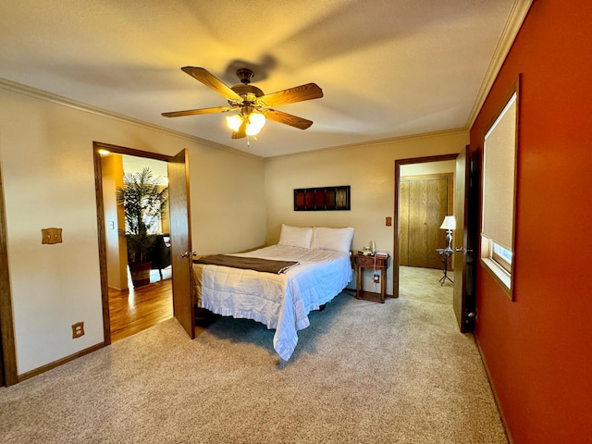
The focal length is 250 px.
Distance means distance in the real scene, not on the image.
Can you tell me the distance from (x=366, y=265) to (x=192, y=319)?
240 centimetres

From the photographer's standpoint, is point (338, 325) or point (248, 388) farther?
point (338, 325)

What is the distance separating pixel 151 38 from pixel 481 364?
3.44 m

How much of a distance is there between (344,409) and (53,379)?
2.33m

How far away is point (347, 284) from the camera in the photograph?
3771 mm

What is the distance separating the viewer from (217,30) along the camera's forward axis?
1.45m

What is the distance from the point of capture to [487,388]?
182 centimetres

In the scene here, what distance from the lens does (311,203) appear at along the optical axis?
4410 mm

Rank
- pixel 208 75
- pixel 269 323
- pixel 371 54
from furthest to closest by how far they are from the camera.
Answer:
pixel 269 323 > pixel 371 54 > pixel 208 75

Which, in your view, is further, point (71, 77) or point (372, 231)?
point (372, 231)

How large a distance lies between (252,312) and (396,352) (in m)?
1.41

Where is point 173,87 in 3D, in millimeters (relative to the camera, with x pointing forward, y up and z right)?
(2072, 1128, -1027)

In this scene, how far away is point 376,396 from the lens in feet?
5.82

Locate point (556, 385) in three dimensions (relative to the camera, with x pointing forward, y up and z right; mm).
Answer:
(928, -613, 977)

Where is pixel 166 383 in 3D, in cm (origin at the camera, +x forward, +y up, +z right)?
(194, -126, -102)

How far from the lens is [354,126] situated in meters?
3.11

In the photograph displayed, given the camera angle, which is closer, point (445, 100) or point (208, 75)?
point (208, 75)

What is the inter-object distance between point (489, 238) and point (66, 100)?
386 centimetres

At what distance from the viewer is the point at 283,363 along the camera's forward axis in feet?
7.18

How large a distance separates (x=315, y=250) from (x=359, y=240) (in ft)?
2.48

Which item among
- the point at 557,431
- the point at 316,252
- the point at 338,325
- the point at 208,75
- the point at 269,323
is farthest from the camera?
the point at 316,252

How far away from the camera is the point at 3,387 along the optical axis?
194cm

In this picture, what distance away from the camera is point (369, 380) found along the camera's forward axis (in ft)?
6.36
